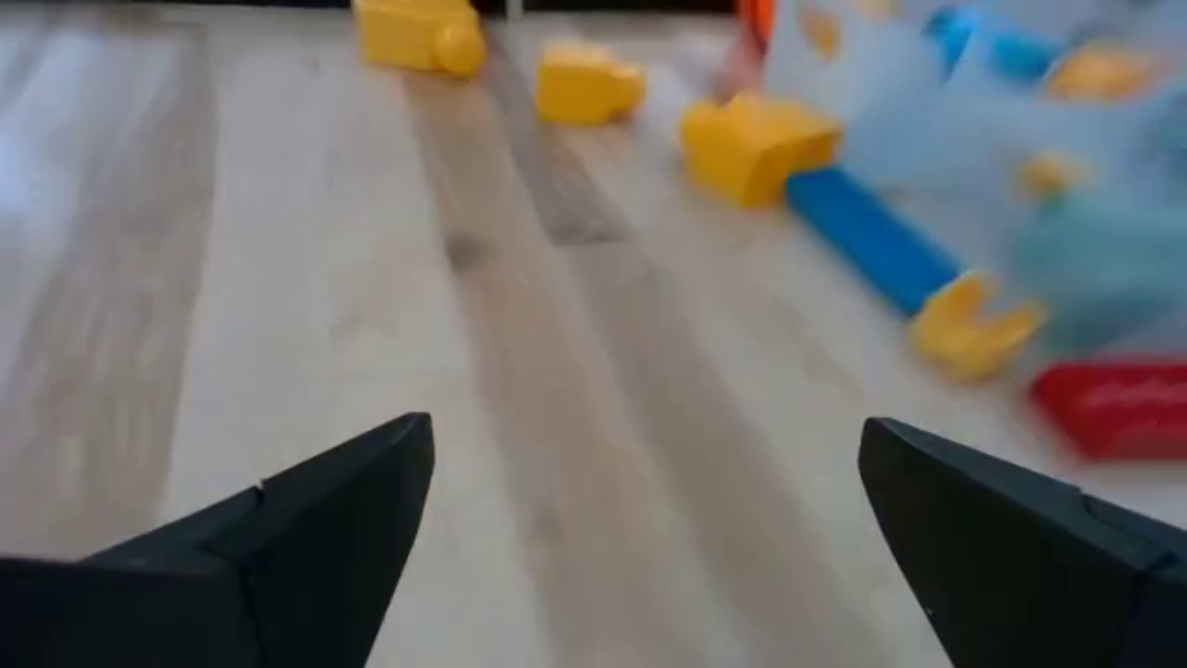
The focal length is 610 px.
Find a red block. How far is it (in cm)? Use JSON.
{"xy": [1113, 403], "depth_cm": 19.9}
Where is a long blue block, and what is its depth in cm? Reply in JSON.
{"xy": [881, 234], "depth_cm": 26.7}
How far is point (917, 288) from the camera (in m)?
0.244
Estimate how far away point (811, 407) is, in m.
0.208
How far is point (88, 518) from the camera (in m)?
0.152
